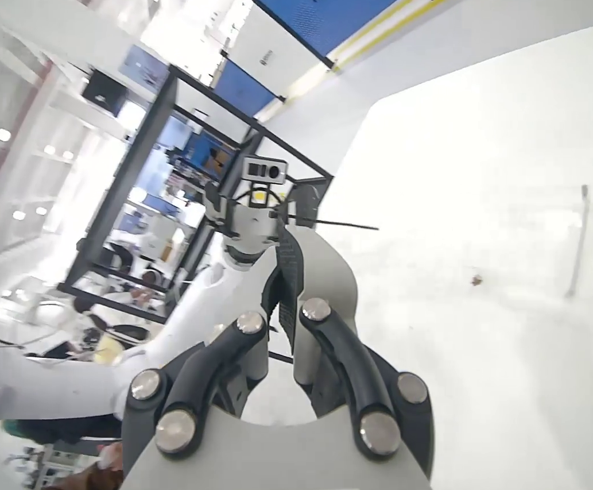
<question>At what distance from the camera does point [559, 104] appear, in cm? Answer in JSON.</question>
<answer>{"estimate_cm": 32}</answer>
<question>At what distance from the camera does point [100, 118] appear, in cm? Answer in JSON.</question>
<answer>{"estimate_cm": 344}</answer>
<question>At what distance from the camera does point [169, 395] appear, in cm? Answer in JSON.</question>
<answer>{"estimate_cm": 7}</answer>
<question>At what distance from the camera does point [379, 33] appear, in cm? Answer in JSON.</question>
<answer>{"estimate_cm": 261}</answer>
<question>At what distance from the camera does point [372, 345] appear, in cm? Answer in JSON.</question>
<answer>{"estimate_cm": 40}</answer>
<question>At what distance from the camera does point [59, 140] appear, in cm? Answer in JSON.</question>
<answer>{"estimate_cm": 381}</answer>
